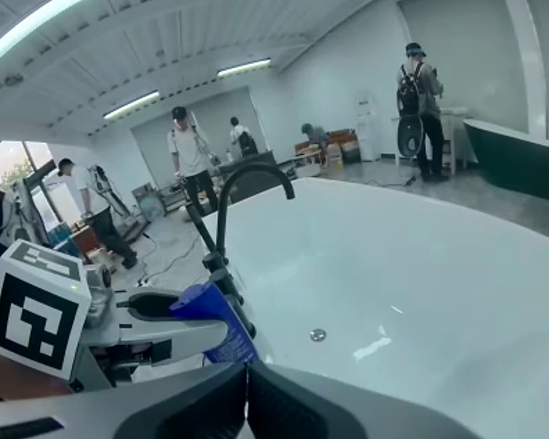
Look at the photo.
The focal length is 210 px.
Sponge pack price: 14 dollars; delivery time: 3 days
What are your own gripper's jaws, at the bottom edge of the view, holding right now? Nothing visible; they look closed.
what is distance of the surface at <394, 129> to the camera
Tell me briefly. Around 9.9 feet.
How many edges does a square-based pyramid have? Eight edges
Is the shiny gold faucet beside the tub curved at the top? It's curved, but black, not gold.
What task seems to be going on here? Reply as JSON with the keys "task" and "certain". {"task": "working at a white bathtub, possibly cleaning it", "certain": false}
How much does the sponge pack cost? The sponge pack costs 14 dollars.
